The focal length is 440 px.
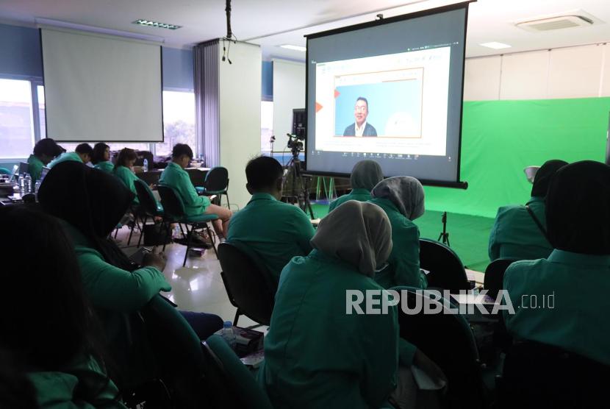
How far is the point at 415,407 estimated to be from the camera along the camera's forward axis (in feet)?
4.59

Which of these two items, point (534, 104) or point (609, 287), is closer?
point (609, 287)

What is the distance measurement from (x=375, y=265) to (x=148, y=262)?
101 centimetres

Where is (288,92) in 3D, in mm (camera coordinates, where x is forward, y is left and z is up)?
(9797, 371, 2512)

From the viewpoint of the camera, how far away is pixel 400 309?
1.47 m

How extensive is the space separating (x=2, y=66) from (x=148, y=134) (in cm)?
234

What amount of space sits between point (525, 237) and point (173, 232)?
508 cm

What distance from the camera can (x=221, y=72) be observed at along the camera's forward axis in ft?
26.1

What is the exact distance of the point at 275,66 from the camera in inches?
374

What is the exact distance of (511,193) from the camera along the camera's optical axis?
8.04m

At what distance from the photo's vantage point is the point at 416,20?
11.7 ft

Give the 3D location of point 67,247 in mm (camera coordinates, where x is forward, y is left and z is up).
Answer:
(858, 467, -84)

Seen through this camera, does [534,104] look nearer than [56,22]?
No

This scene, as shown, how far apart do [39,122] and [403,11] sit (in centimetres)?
605

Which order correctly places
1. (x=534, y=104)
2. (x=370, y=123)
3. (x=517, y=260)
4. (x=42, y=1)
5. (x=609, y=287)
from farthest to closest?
(x=534, y=104) → (x=42, y=1) → (x=370, y=123) → (x=517, y=260) → (x=609, y=287)

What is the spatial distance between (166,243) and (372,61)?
338cm

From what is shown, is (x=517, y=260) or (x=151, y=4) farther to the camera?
(x=151, y=4)

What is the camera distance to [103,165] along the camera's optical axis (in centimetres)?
544

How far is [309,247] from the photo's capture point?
7.82 feet

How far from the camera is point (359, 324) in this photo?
1.18 metres

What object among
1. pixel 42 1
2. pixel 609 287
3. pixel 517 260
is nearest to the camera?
pixel 609 287

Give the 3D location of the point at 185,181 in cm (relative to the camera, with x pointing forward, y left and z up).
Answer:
(475, 130, 25)

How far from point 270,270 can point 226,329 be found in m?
0.63
